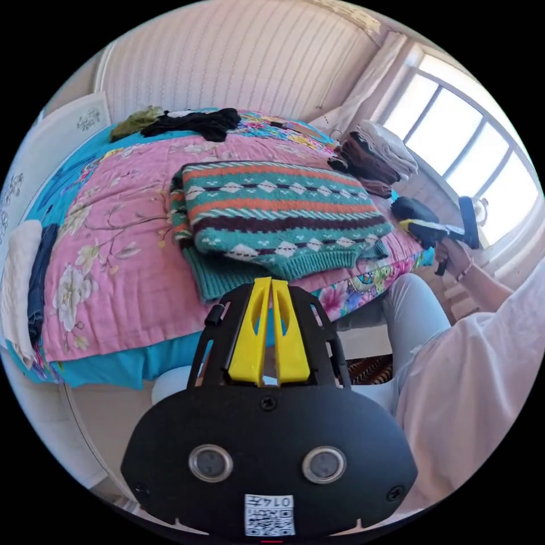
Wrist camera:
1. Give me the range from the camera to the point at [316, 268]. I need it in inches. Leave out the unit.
10.2
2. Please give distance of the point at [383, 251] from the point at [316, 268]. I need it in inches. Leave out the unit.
9.4
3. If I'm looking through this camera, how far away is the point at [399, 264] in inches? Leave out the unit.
16.8
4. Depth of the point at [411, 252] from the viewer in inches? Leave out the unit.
18.5
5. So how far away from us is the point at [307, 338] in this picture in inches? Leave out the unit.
3.0
